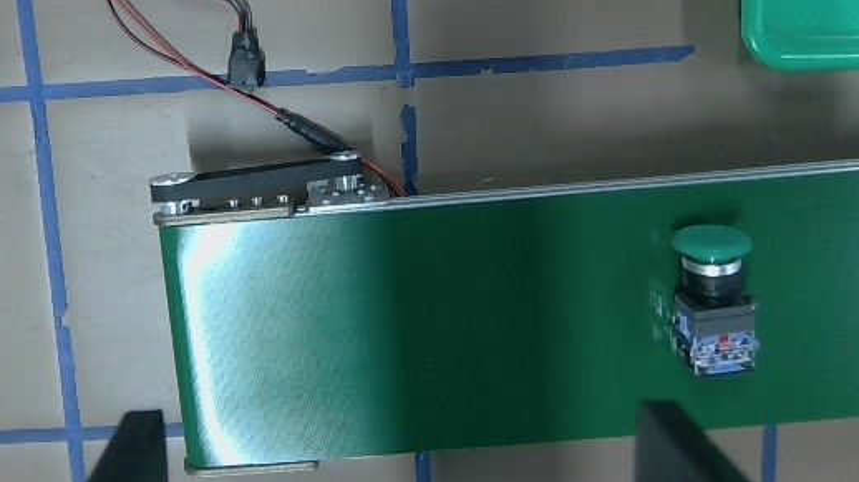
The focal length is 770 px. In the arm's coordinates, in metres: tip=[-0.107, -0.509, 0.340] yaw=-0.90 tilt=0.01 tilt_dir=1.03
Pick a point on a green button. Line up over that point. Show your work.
Green button: at (703, 242)
Where the gripper would land: (361, 193)
Gap right in the picture ≈ 0.187 m
Gap up in the picture ≈ -0.026 m
Picture right, in the arm's axes = (cos(yaw), sin(yaw)) = (cos(-0.90), sin(-0.90)) = (0.622, -0.783)
Picture up, in the arm's axes = (-sin(yaw), cos(yaw)) = (0.783, 0.622)
Move = gap right · picture right + gap up · picture up = 0.187 · (0.622, -0.783) + (-0.026) · (0.783, 0.622) = (0.096, -0.163) m
New position = tip + move = (-0.107, -0.509) + (0.096, -0.163) = (-0.011, -0.672) m
Length of the move = √(0.096² + (-0.163)²) = 0.189 m
Already lined up (within 0.02 m)? 0.189 ≥ 0.02, so no
